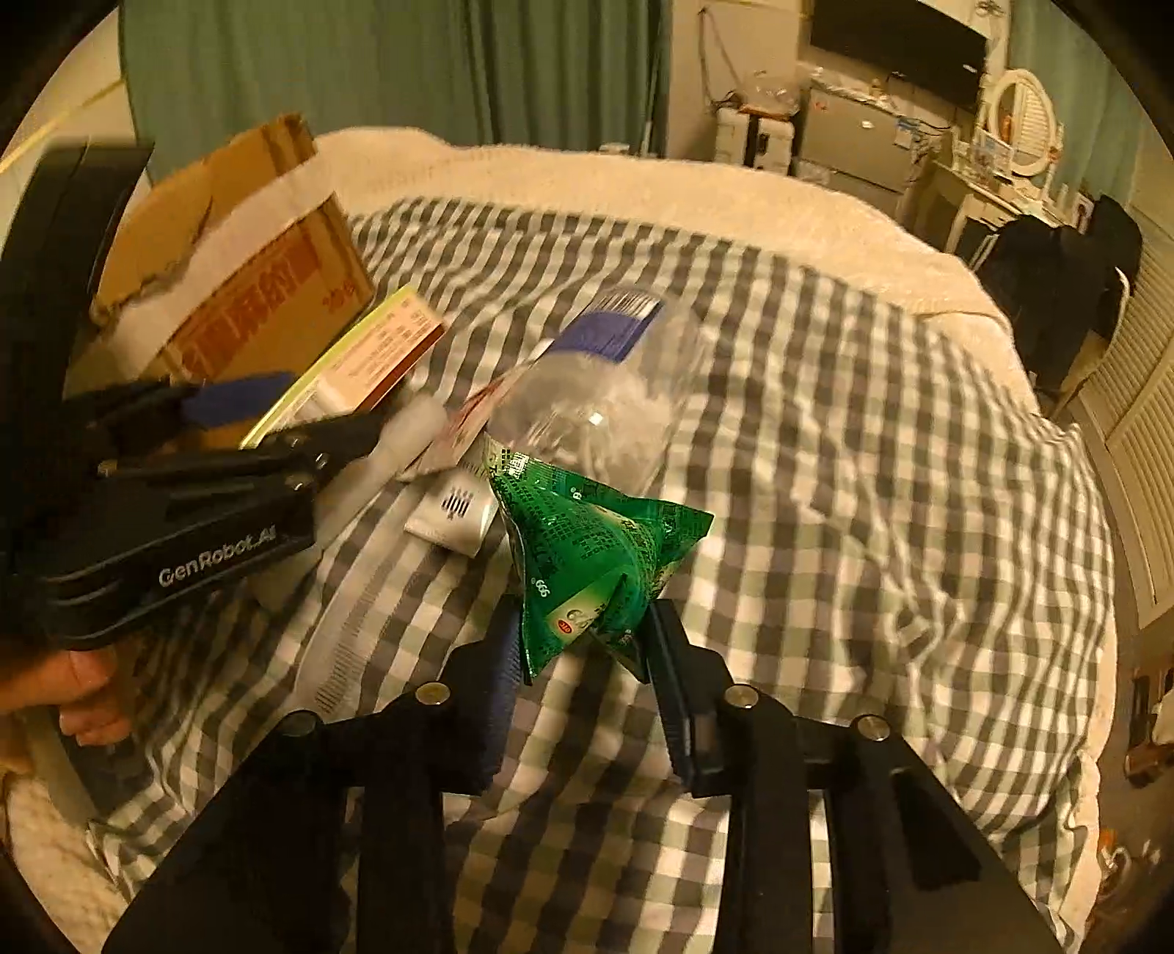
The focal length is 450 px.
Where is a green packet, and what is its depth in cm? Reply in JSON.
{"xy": [596, 551], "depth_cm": 11.1}
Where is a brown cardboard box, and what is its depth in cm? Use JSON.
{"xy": [287, 303], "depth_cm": 19.1}
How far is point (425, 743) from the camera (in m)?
0.065
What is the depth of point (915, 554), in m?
0.155
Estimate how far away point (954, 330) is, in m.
0.247
